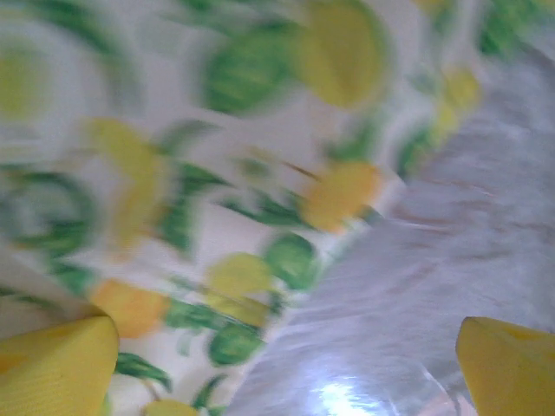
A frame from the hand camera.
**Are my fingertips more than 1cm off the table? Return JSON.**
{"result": true}

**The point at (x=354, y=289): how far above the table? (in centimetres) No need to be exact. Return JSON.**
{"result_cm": 0}

